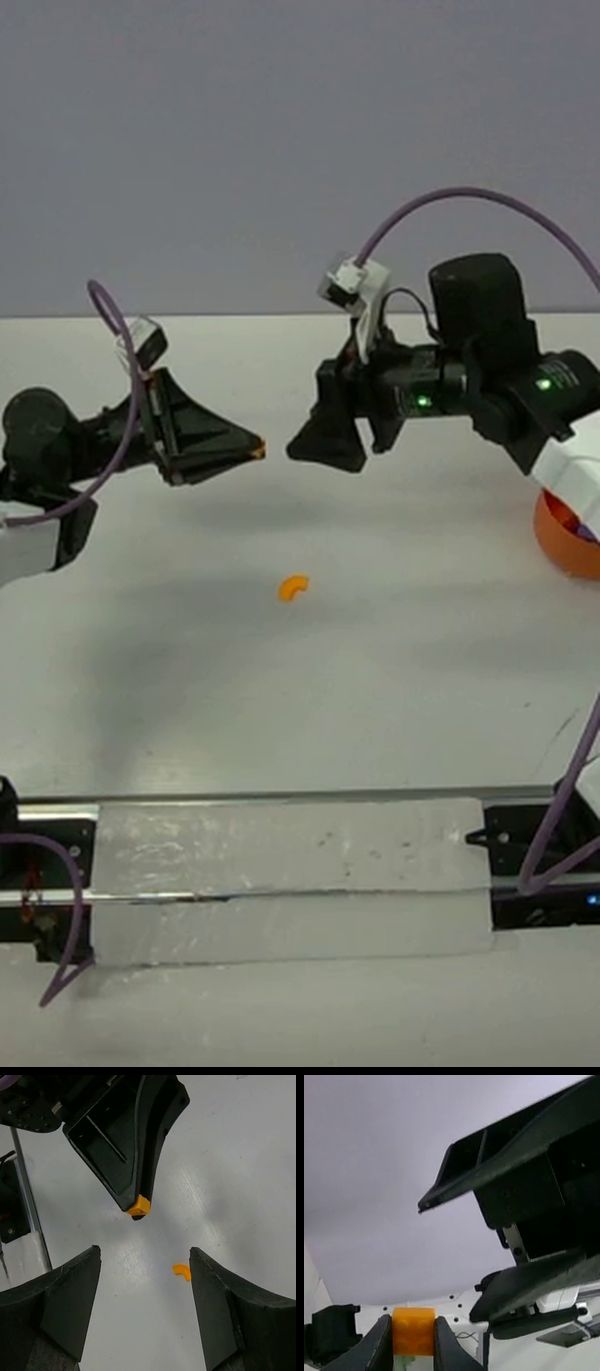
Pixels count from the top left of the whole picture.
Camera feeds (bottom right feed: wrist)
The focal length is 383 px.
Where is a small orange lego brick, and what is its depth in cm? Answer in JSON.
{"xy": [413, 1330], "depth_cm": 13.7}
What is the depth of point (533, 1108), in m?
0.197
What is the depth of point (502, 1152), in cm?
17.7
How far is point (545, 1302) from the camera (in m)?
0.519
